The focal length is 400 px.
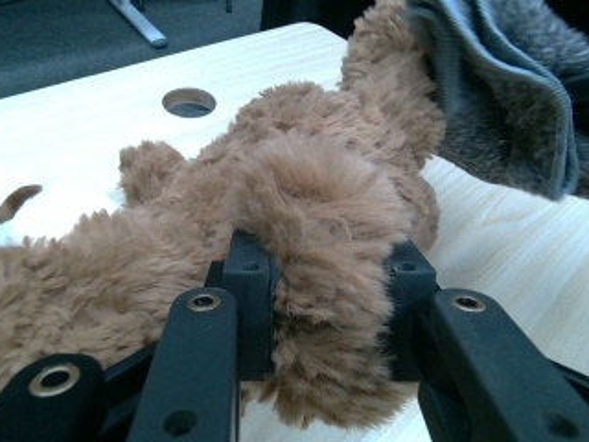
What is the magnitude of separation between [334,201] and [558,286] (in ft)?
0.951

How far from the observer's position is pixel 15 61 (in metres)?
1.366

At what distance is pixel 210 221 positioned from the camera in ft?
0.345

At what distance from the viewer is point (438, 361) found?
72mm

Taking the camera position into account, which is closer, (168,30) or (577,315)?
(577,315)

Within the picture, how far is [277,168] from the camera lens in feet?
0.301

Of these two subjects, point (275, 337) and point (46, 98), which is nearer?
point (275, 337)

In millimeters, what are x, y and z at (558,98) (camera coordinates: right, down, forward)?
(107, -50, 165)

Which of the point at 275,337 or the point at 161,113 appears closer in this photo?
the point at 275,337

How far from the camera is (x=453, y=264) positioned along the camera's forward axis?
0.299m

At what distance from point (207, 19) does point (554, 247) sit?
6.014 feet

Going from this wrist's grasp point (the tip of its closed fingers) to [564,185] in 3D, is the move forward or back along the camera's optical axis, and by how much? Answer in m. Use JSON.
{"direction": "forward", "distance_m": 0.076}

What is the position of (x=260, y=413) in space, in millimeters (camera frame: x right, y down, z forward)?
(-18, 99, 203)

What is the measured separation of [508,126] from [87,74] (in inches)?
60.89

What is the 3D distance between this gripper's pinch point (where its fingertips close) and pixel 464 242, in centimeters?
23.9

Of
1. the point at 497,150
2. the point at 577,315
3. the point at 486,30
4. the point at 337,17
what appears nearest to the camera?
the point at 486,30

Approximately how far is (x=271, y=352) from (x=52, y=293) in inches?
2.03

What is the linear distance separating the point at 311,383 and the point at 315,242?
0.098ft

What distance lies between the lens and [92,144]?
31.1cm

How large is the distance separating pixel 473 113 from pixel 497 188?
20.4cm

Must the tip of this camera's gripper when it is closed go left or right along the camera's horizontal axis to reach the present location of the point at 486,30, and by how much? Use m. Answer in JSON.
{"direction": "right", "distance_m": 0.075}

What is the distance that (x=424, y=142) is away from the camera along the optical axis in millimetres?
175

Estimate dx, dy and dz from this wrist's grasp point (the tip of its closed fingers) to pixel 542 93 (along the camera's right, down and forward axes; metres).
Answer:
(0.097, -0.059, 0.055)

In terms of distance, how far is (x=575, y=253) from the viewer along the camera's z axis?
32.9cm

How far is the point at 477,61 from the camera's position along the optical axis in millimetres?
173

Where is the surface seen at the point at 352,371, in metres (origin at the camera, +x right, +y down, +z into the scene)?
(0.012, 0.031, 0.083)

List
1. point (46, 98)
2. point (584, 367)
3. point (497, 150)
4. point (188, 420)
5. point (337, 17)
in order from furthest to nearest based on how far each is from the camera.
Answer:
point (337, 17) → point (46, 98) → point (584, 367) → point (497, 150) → point (188, 420)
